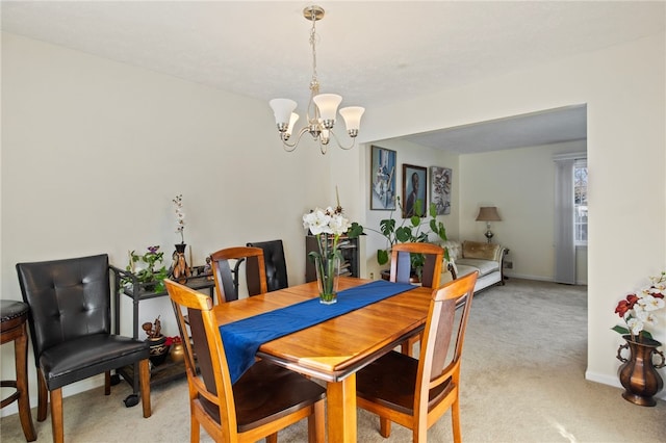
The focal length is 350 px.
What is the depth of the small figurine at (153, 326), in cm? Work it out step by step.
Edges: (142, 329), (160, 321)
True size ≈ 15.6 cm
Apparent size = √((160 - 142)² + (329 - 321)²) = 20 px
Distance = focal length × true size / apparent size = 350 × 15.6 / 20 = 273.0 cm
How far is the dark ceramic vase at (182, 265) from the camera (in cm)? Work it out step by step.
Edges: (176, 244), (183, 283)
True size ≈ 31.5 cm
Apparent size = √((183 - 176)² + (283 - 244)²) = 40 px
Distance = focal length × true size / apparent size = 350 × 31.5 / 40 = 275.6 cm
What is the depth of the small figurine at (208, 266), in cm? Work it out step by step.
Edges: (206, 256), (209, 280)
True size ≈ 19.6 cm
Apparent size = √((209 - 206)² + (280 - 256)²) = 24 px
Distance = focal length × true size / apparent size = 350 × 19.6 / 24 = 285.8 cm
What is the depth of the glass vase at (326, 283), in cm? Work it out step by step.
Edges: (329, 258), (328, 304)
True size ≈ 26.6 cm
Apparent size = √((329 - 328)² + (304 - 258)²) = 46 px
Distance = focal length × true size / apparent size = 350 × 26.6 / 46 = 202.4 cm
